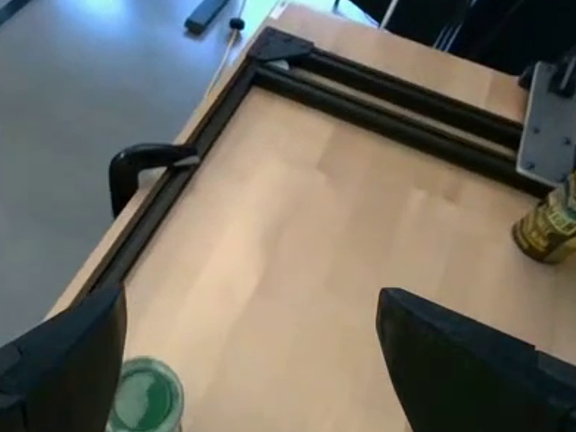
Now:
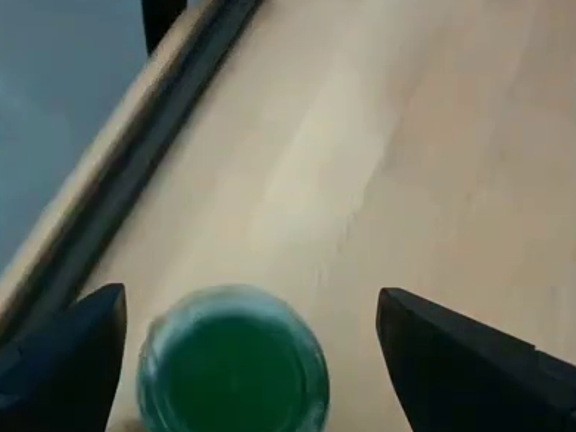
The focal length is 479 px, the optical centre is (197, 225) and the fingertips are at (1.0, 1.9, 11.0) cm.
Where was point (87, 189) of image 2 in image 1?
[79, 296]
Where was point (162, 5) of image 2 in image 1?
[124, 191]
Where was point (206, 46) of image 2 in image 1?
[151, 213]
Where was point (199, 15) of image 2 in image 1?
[147, 192]
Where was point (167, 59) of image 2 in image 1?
[127, 221]
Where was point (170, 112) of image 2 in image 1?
[126, 257]
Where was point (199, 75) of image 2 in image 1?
[146, 231]
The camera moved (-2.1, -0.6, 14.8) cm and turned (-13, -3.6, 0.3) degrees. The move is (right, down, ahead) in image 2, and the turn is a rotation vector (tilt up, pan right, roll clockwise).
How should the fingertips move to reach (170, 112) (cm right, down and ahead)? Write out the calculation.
Match in image 1: (126, 257)
Lens distortion: small
Without the rotation = (126, 257) rotated by (13, 3.6, -0.3) degrees = (156, 148)
Shift in y = 148 - 112 = 36 px
Pixels from centre = 148 - 225 = -77 px
Depth = (focal length · move down - pixels from centre · move ahead) / shift = (479 · (-0.6) - (-77) · 14.8) / 36 = (-287.4 - (-1139.6)) / 36 = 852.2 / 36 = 23.7 cm
Right of the camera = (x - centre x) · depth / focal length = (170 - 197) · 23.7 / 479 = -1.3 cm
Down from the camera = (y - centre y) · depth / focal length = (112 - 225) · 23.7 / 479 = -5.6 cm
From the fingertips = (right, down, depth) - fingertips = (-1.3, -5.6, 23.7) - (1.0, 1.9, 11.0) = (-2.3, -7.5, 12.7) cm
Between the fingers? no
